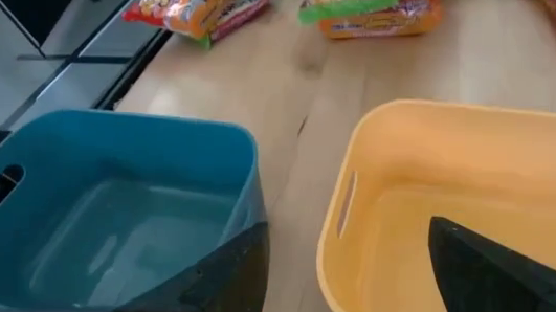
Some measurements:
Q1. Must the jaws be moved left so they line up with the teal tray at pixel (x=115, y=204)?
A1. Yes.

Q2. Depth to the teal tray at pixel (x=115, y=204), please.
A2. 30 centimeters.

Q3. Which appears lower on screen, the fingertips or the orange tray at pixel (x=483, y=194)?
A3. The fingertips.

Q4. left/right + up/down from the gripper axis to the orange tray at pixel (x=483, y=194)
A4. Right by 11 centimeters, down by 4 centimeters.

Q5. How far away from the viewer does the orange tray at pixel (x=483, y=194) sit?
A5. 25 centimeters.

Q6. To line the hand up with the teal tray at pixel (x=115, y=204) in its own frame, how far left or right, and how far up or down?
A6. Left by 19 centimeters, down by 7 centimeters.

